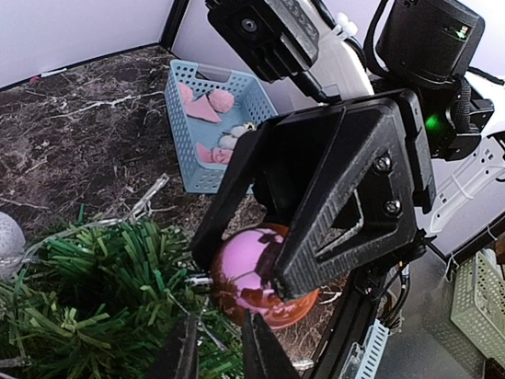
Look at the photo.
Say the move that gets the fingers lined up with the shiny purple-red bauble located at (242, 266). 9 mm right, 1 mm up
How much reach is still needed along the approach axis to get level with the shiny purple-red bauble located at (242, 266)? Approximately 28 mm
